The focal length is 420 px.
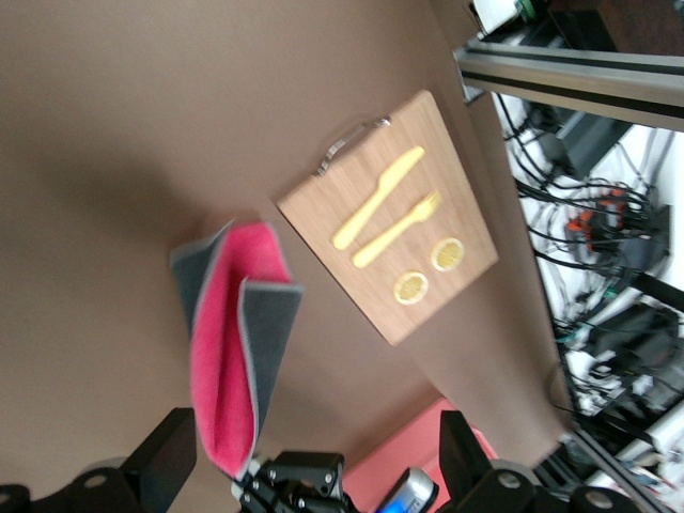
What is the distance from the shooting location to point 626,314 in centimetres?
96.3

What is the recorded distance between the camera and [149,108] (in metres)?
0.406

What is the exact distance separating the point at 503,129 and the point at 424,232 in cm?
18.2

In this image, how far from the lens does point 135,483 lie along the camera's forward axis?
0.111 m

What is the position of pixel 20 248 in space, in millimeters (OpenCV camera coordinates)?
(-327, -13, 413)

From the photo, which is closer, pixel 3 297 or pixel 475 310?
pixel 3 297

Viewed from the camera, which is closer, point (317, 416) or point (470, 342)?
point (317, 416)

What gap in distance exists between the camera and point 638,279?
0.847m

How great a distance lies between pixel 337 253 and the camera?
525mm

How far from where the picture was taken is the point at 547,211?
689 millimetres

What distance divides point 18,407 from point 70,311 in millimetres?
143

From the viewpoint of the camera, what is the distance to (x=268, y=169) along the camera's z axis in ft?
1.551

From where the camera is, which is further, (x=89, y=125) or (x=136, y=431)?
(x=136, y=431)

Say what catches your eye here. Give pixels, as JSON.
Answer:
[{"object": "cloth", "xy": [234, 353]}]

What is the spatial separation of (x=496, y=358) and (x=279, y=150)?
60.1 cm

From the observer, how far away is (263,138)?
45.8cm

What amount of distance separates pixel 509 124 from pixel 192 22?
418mm

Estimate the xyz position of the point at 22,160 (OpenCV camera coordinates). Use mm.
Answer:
(-301, -94, 383)
